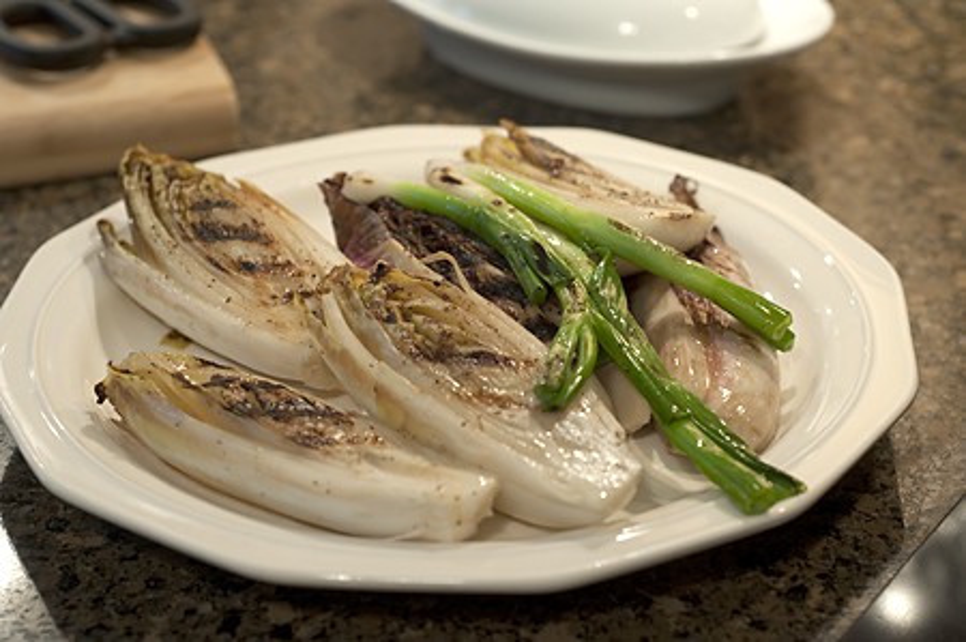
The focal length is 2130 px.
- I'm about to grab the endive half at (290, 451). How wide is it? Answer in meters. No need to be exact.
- About 0.04 meters.
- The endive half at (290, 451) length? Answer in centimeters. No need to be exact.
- Maybe 14 centimeters.
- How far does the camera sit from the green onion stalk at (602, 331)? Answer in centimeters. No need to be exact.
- Around 78 centimeters.
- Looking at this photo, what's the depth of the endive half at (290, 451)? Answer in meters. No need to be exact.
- It's about 0.73 meters away.
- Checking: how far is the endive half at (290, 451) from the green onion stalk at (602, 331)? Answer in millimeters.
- About 127 millimeters, straight-line.
